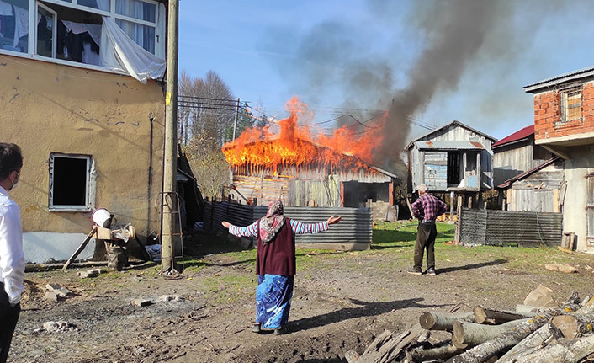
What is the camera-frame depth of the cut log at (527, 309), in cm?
534.4
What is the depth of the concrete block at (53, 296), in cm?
694.1
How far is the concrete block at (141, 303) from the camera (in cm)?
662.9
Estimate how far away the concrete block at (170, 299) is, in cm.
696.9
